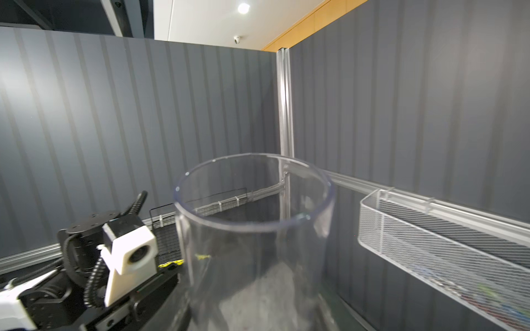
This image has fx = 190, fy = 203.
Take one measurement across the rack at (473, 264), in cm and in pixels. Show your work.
Physical size ~ 13.7 cm
Edges: (433, 287), (467, 226)
Size in pixels = sqrt((467 - 433)**2 + (287 - 226)**2) = 70 px
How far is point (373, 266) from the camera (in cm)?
60.5
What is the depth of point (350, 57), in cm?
56.0
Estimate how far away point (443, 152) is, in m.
0.407
